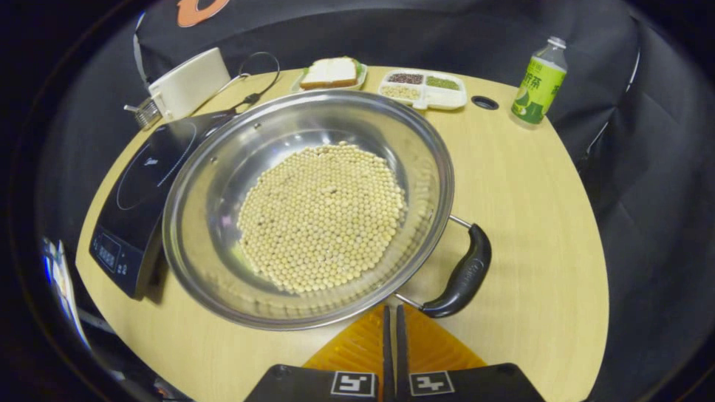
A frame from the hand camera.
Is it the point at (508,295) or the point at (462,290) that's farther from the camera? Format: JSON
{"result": "point at (508,295)"}
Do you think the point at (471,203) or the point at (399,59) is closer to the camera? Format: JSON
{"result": "point at (471,203)"}
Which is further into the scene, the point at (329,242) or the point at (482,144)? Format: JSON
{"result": "point at (482,144)"}
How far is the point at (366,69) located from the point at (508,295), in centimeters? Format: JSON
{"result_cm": 55.7}
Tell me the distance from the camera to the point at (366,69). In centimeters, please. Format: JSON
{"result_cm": 47.9}
